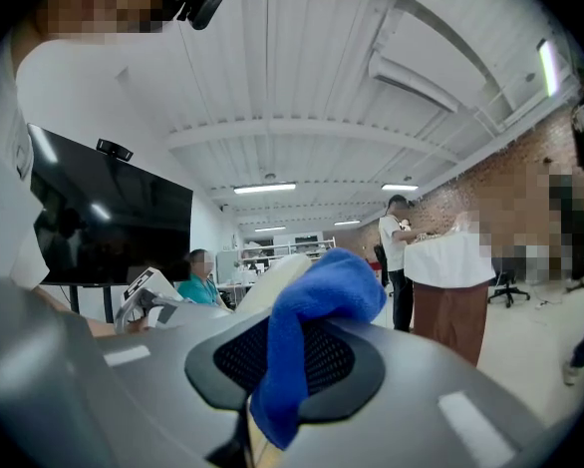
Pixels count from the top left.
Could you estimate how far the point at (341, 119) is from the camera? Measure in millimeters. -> about 1815 millimeters
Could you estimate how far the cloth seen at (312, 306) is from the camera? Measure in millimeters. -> about 81 millimeters
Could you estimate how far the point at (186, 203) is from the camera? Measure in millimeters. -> about 1014 millimeters
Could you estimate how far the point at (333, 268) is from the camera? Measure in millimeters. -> about 98 millimeters
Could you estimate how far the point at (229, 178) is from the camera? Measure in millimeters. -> about 2954 millimeters
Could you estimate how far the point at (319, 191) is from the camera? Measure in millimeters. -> about 3968 millimeters
